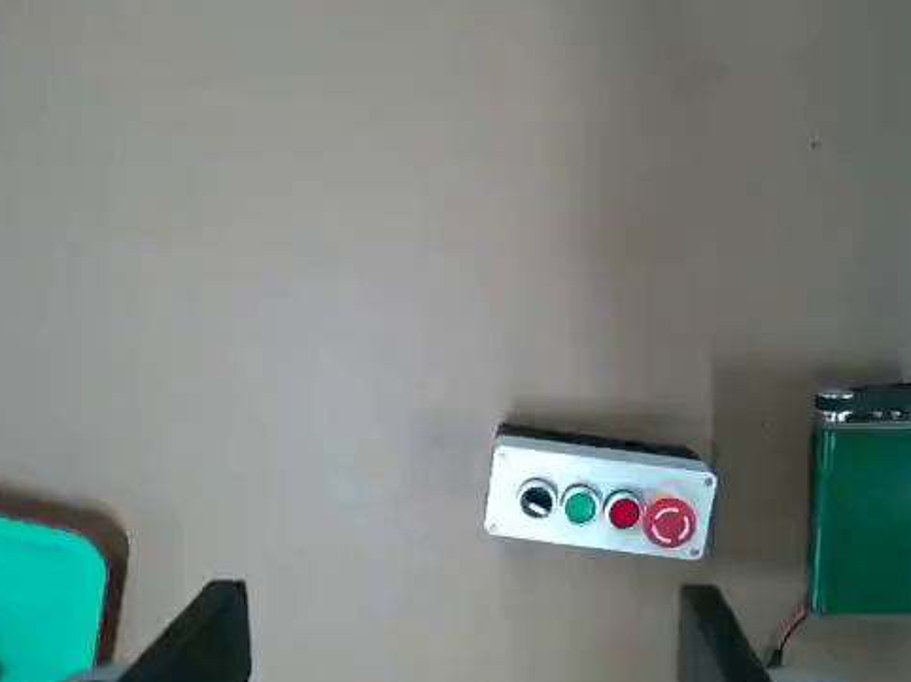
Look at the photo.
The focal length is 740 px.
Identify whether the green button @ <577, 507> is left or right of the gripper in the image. right
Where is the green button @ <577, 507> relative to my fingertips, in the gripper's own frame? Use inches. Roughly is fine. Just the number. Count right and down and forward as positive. 2, 4, 15
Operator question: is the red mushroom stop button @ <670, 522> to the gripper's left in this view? No
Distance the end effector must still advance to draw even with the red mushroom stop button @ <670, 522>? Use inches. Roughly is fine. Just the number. 15
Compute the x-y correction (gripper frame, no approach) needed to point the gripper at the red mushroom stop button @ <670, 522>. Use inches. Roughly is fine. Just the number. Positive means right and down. 5, 5
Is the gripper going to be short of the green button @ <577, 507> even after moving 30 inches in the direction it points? No
